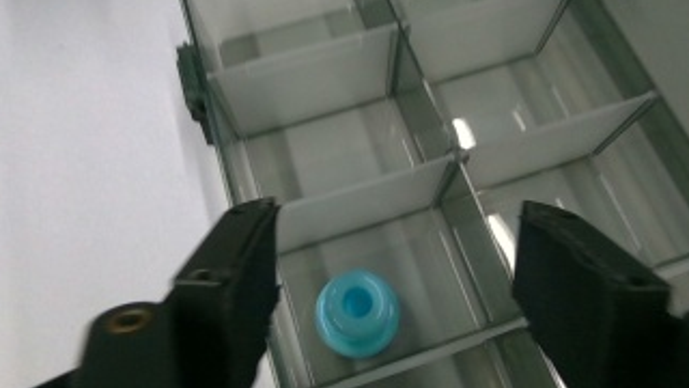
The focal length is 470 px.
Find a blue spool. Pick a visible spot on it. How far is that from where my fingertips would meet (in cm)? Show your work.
Where the fingertips would meet: pixel (387, 225), depth ~ 11.2 cm
Blue spool: pixel (358, 300), depth ~ 12.7 cm
Ahead = object depth - fingertip depth = 12.7 - 11.2 = 1.5 cm
Right of the fingertips ~ -0.7 cm
Down from the fingertips ~ 2.1 cm
Distance = sqrt(ahead**2 + right**2 + down**2) = sqrt(1.5**2 + (-0.7)**2 + 2.1**2) = 2.7 cm
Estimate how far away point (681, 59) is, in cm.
18.6
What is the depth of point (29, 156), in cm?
18.3
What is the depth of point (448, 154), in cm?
13.4
